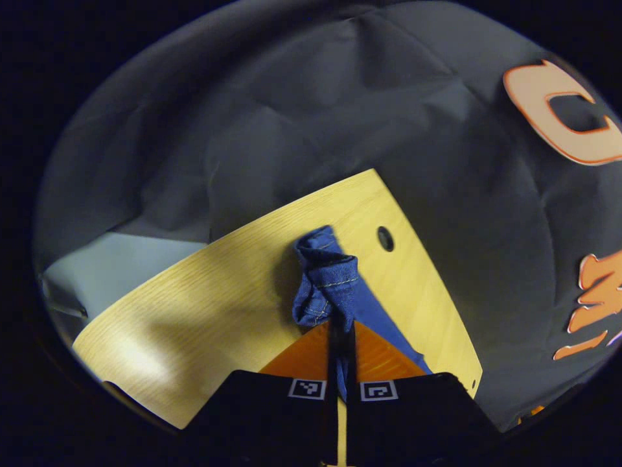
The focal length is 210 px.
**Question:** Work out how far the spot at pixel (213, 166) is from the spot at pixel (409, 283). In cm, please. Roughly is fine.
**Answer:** About 66 cm

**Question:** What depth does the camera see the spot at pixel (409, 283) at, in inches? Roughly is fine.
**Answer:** About 15 in

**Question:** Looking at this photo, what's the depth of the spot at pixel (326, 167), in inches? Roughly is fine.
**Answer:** About 21 in

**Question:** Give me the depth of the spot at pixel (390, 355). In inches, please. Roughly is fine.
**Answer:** About 3 in

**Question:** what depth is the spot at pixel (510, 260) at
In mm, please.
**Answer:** About 301 mm

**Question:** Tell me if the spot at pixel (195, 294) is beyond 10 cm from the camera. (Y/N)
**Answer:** Y

